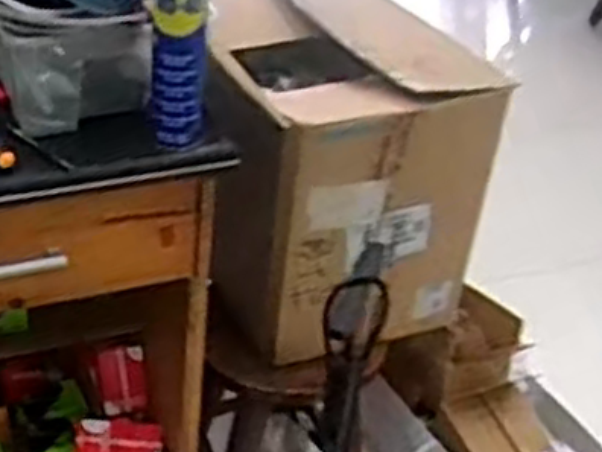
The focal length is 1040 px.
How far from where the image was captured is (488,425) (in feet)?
6.250

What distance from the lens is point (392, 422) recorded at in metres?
2.021

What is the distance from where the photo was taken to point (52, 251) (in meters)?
1.293

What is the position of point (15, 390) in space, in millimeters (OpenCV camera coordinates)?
(-534, 308, 1887)

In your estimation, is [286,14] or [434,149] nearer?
[434,149]

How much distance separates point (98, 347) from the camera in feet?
5.762

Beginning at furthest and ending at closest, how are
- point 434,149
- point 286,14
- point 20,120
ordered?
point 286,14 > point 434,149 > point 20,120

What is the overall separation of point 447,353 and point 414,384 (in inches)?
3.40

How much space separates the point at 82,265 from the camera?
1324 mm

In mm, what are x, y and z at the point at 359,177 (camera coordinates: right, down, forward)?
(83, -70, 1566)

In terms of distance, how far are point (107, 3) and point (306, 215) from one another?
0.449 meters

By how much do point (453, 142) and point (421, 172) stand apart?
64mm

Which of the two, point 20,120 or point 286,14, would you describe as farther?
point 286,14

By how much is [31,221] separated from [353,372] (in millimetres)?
493

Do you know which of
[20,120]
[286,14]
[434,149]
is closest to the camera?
[20,120]

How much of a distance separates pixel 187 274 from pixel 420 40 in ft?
1.776

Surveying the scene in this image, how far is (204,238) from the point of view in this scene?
1.422 meters

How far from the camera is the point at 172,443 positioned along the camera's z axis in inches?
65.74

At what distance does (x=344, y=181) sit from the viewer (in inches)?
61.18

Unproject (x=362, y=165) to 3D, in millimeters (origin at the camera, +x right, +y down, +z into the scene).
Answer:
(86, -88, 1558)

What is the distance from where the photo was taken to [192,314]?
147.4 centimetres

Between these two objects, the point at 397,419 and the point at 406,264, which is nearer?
the point at 406,264

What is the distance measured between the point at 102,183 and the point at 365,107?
1.453ft
